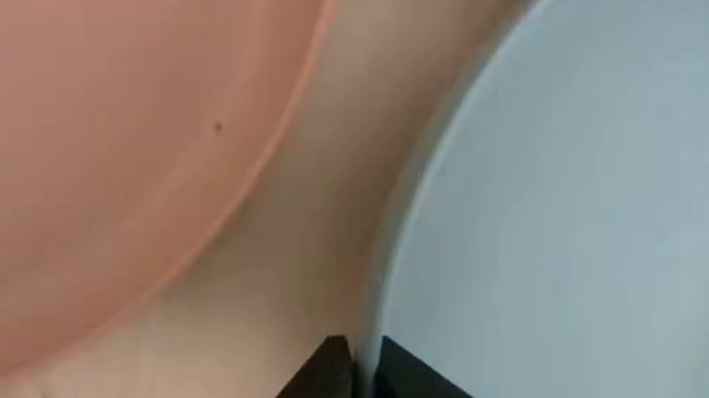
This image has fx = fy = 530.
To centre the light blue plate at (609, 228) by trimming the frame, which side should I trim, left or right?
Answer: Left
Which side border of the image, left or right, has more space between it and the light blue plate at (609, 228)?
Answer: Left
